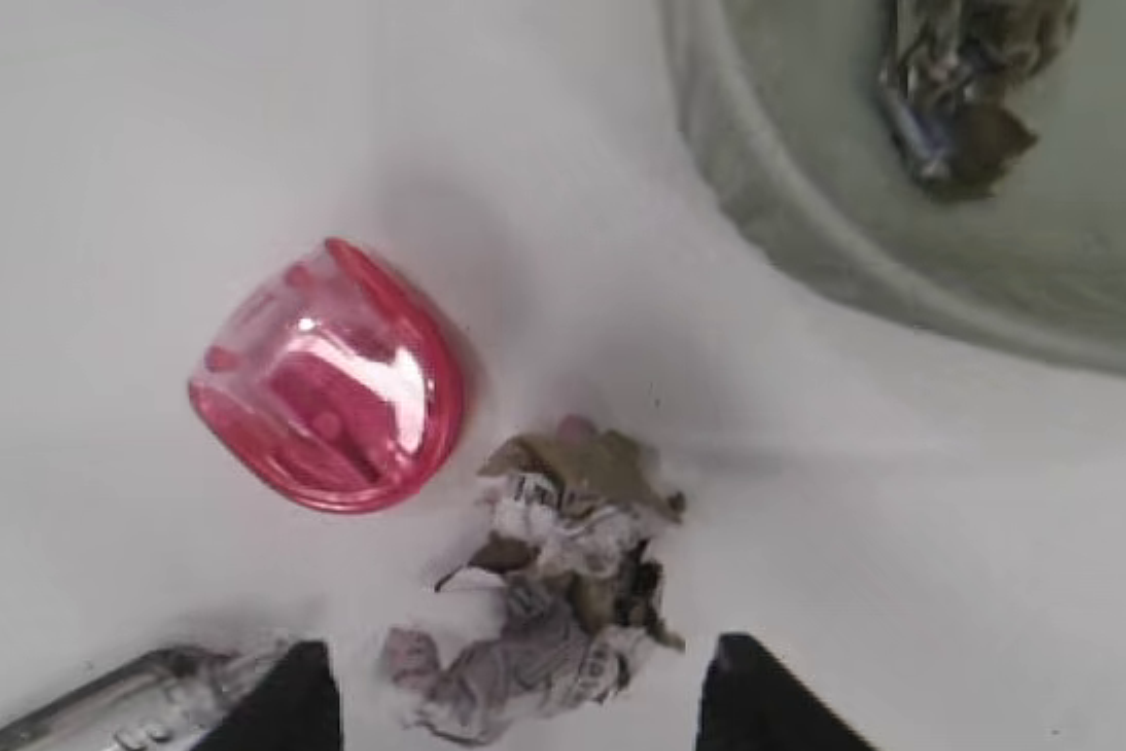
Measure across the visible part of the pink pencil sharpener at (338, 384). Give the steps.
Actual span ≈ 4.1 cm
Endpoints: (249, 295), (431, 477)
Span in pixels = √((431 − 249)² + (477 − 295)²) = 257 px
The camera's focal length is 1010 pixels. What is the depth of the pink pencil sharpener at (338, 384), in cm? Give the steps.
Depth = focal length × actual span / span in pixels = 1010 × 4.1 / 257 = 16.1 cm
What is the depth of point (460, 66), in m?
0.168
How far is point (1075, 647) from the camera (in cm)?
17.0
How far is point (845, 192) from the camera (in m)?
0.163
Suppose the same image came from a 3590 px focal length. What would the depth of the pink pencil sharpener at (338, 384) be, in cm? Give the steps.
Depth = focal length × actual span / span in pixels = 3590 × 4.1 / 257 = 57.3 cm
